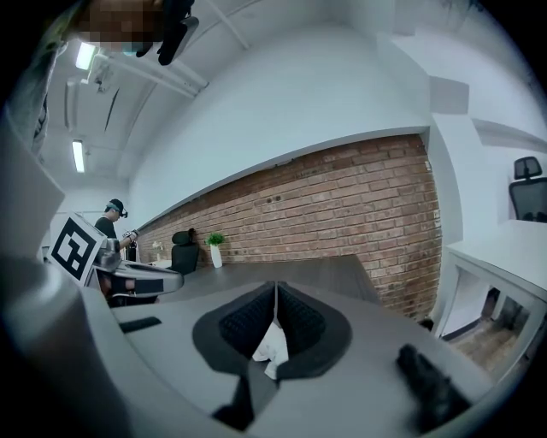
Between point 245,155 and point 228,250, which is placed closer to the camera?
point 245,155

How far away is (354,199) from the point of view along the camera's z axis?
0.711m

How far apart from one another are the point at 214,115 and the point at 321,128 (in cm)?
102.0

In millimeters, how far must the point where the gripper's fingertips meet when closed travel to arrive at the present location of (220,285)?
690

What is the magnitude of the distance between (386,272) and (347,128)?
89.9cm

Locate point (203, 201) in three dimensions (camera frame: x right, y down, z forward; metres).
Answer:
(-0.732, -0.173, 1.199)

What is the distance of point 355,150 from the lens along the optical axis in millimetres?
684

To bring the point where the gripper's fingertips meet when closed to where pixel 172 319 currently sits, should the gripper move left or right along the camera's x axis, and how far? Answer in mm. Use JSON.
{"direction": "left", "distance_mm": 379}

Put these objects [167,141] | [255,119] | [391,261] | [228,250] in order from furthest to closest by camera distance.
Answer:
[167,141] > [228,250] > [255,119] > [391,261]

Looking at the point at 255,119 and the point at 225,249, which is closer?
the point at 255,119

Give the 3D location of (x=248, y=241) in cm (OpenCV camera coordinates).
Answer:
(-22.3, 18.5, 101.0)

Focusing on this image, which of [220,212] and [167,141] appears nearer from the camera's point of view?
[220,212]

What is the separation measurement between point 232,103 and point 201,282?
142.9 centimetres

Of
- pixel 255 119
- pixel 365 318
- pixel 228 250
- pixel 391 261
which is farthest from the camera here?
pixel 228 250

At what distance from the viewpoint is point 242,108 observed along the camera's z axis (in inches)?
32.73

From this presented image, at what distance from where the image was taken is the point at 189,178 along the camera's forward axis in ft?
3.566

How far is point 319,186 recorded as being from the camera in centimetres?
78.8

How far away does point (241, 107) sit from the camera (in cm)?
83.6

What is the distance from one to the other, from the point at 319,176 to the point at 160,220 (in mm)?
2340

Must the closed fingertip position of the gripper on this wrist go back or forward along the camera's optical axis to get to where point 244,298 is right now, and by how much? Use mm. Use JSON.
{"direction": "back", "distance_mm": 26}

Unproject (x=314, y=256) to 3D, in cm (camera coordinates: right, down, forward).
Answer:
(25.5, 24.8, 81.3)

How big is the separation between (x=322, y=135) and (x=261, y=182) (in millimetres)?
519

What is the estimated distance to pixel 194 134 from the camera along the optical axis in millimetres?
1066

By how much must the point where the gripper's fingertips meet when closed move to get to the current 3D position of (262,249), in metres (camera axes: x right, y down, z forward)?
(-0.095, 0.181, 0.853)

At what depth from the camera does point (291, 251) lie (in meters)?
0.872

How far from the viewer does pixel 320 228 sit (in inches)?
31.35

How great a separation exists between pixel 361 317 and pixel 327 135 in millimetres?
813
